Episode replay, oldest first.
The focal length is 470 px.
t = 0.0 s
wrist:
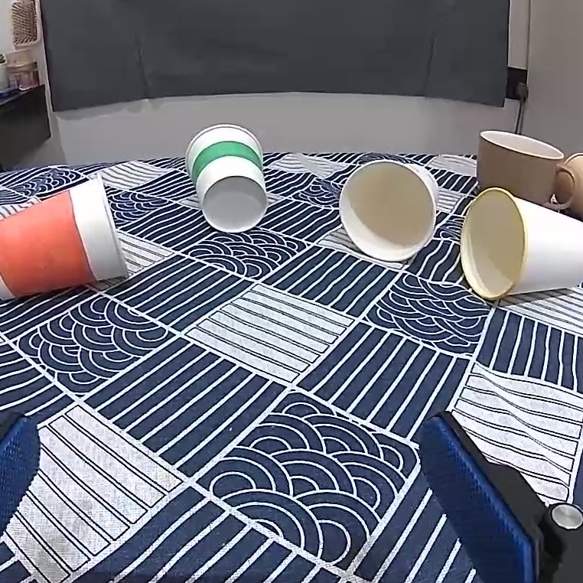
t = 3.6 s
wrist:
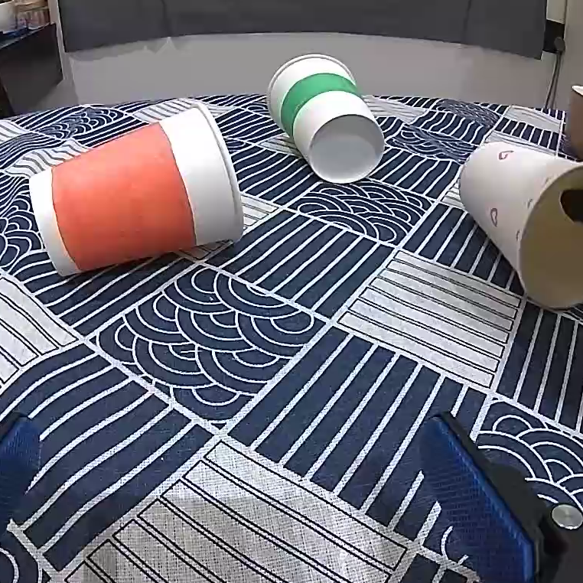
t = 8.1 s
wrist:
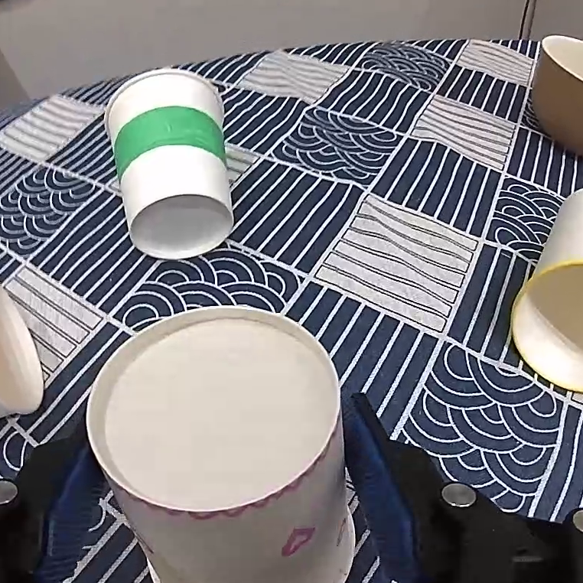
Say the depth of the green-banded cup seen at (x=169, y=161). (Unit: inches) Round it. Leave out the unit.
9
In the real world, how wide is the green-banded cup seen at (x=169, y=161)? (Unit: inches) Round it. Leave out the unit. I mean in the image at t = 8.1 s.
2
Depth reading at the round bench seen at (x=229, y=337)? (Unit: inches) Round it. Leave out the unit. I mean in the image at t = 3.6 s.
8
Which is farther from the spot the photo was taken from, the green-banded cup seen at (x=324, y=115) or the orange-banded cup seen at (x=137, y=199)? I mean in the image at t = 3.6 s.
green-banded cup
